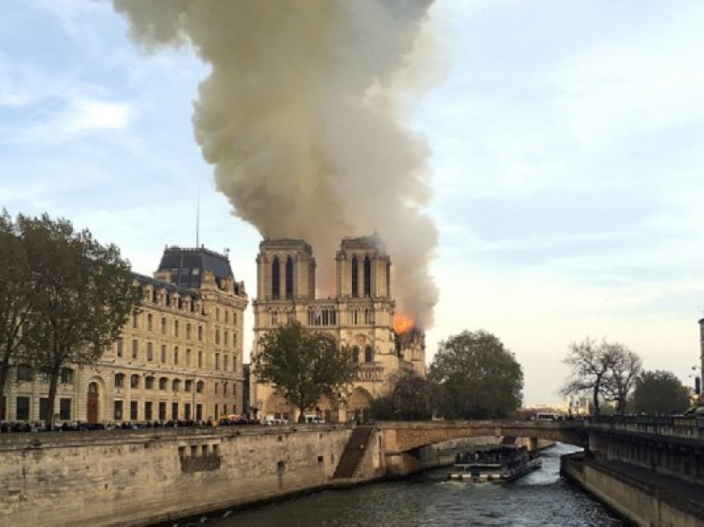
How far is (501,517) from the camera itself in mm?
75688

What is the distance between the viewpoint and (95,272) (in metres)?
74.2

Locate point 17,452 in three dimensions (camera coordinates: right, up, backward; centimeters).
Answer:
(-1829, -1031, -5525)

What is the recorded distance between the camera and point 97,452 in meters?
62.5

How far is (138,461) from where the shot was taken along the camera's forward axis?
67062 mm

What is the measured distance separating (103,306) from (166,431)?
34.0 ft

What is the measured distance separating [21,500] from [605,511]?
42.9 m

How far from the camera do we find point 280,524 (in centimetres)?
6975

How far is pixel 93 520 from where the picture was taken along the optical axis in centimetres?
6003

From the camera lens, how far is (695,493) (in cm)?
5594

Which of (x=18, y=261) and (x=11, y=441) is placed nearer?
(x=11, y=441)

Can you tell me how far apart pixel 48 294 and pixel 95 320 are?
385cm

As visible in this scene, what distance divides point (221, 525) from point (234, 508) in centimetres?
1040

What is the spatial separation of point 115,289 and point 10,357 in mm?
9040

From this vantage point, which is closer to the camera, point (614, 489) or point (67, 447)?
point (67, 447)

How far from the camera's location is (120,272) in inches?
3022

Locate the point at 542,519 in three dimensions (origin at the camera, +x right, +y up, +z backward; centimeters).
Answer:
(1401, -1874, -7406)

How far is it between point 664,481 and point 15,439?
4059 centimetres

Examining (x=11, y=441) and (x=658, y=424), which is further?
(x=658, y=424)

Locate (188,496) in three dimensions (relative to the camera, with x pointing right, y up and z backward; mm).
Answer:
(-11757, -16758, -72562)

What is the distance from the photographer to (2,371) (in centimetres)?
6750
